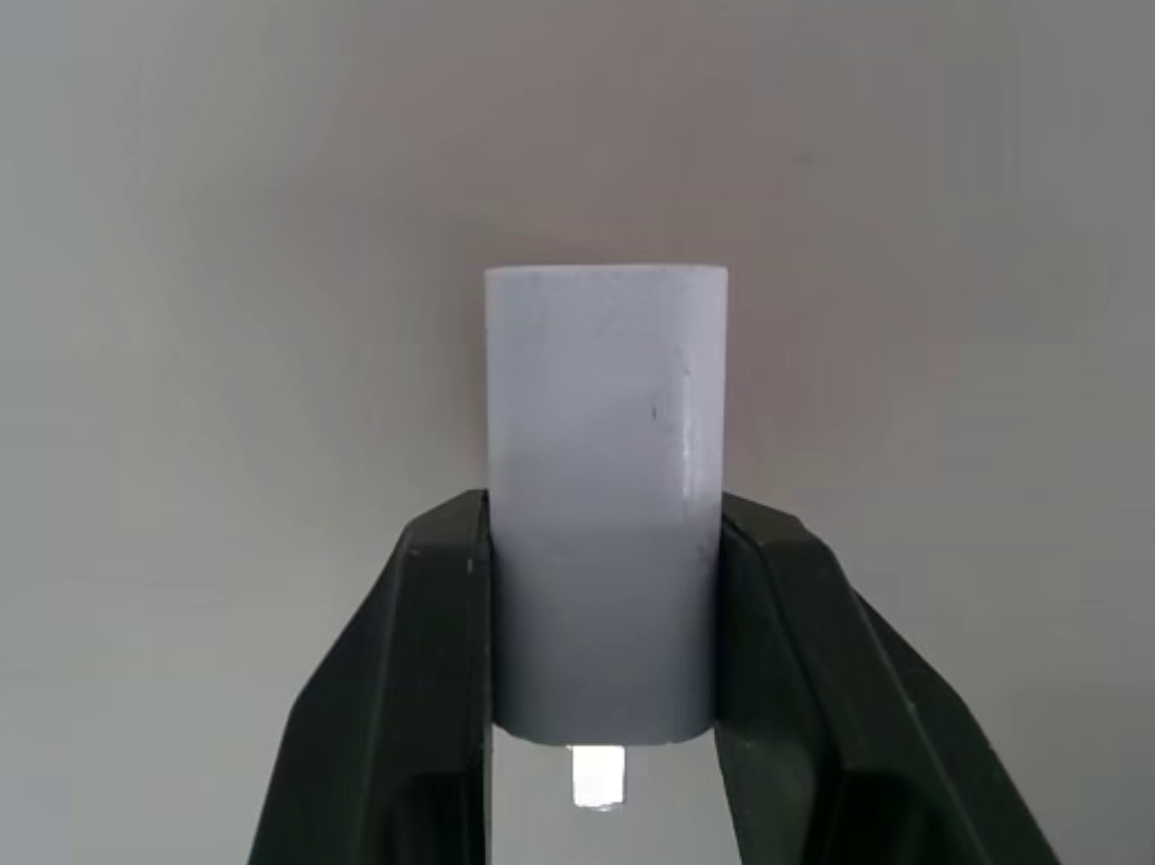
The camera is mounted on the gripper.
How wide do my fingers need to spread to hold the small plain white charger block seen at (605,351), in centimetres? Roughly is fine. 2 cm.
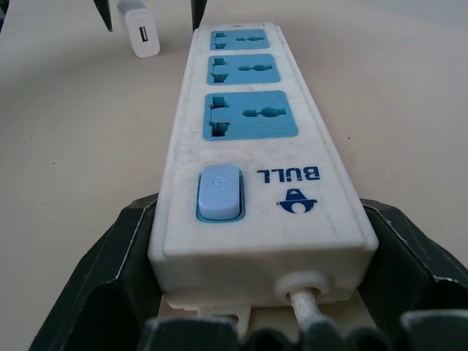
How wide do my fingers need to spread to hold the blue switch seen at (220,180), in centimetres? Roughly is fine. 1 cm.
